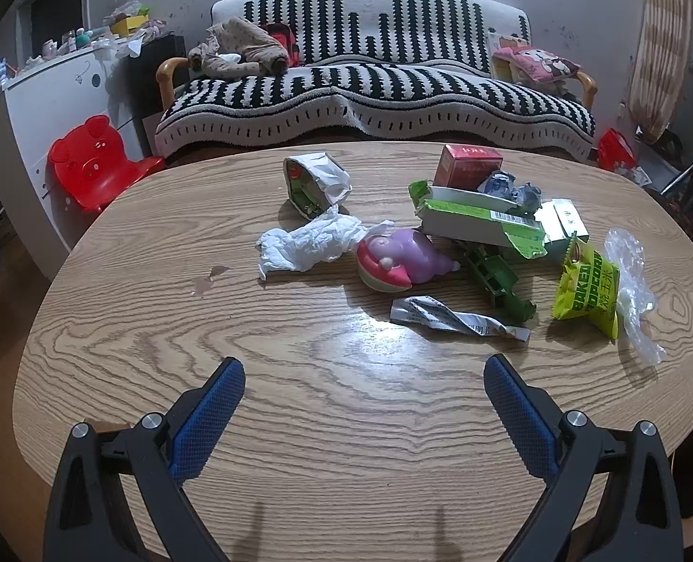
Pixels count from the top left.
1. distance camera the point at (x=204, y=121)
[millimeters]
754 mm
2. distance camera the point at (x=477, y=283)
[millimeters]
232 mm
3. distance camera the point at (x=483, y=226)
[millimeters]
206 mm
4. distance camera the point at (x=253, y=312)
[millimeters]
235 mm
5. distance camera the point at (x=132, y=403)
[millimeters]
176 mm
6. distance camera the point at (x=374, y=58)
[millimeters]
1023 mm
